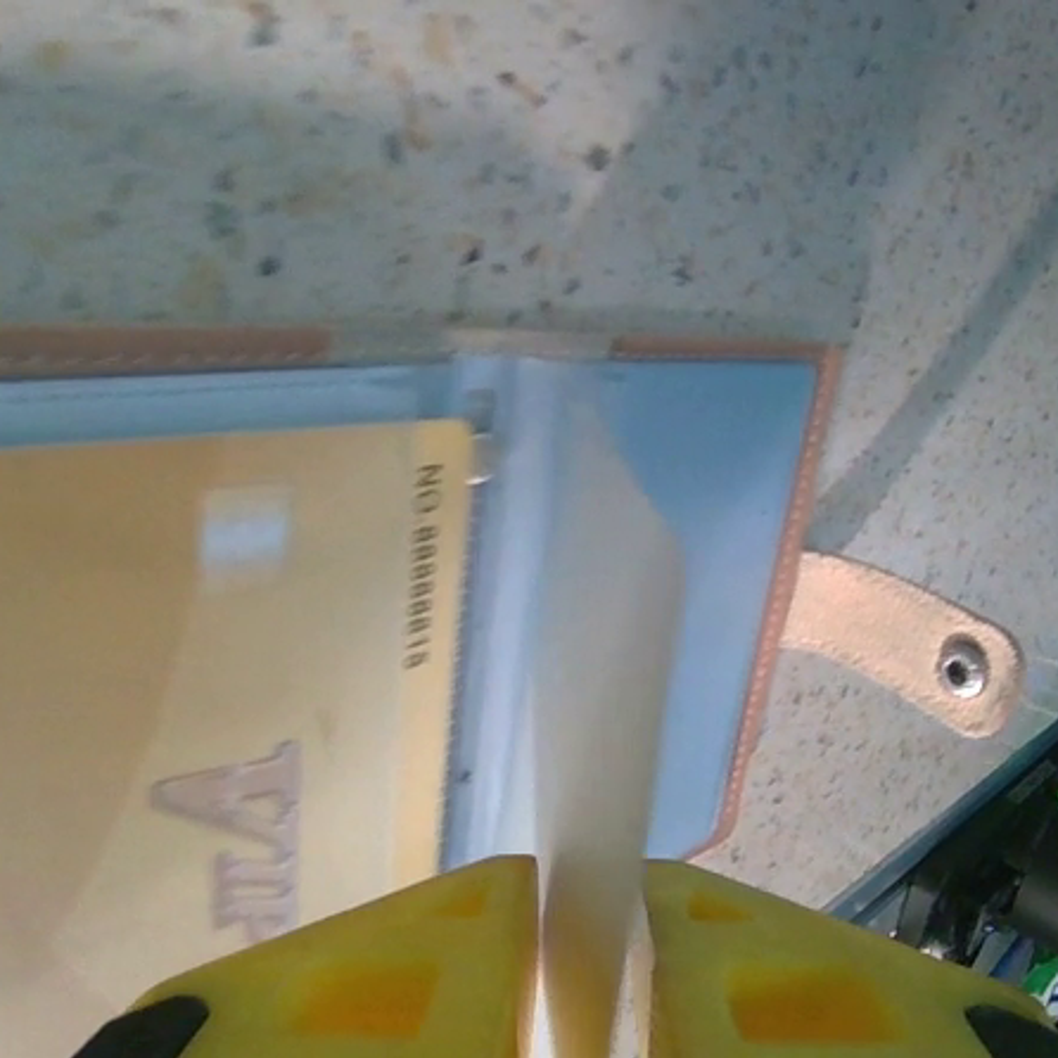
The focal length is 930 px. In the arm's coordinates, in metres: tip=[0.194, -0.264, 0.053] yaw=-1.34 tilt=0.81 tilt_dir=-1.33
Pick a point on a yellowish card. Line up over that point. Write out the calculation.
Yellowish card: pixel (188, 639)
Spot straight below the gripper: (389, 762)
Offset right in the image ≈ -0.021 m
Offset up in the image ≈ 0.026 m
Image right, in the arm's axes = (cos(yaw), sin(yaw)) = (cos(-1.34), sin(-1.34)) = (0.229, -0.973)
Image up, in the arm's axes = (-sin(yaw), cos(yaw)) = (0.973, 0.229)
Move = offset right × image right + offset up × image up = -0.021 × (0.229, -0.973) + 0.026 × (0.973, 0.229) = (0.020, 0.026) m
Target = tip + move = (0.194, -0.264) + (0.020, 0.026) = (0.214, -0.238) m
Distance to move = √(0.020² + 0.026²) = 0.033 m
Already lined up (within 0.02 m)? 0.033 ≥ 0.02, so no
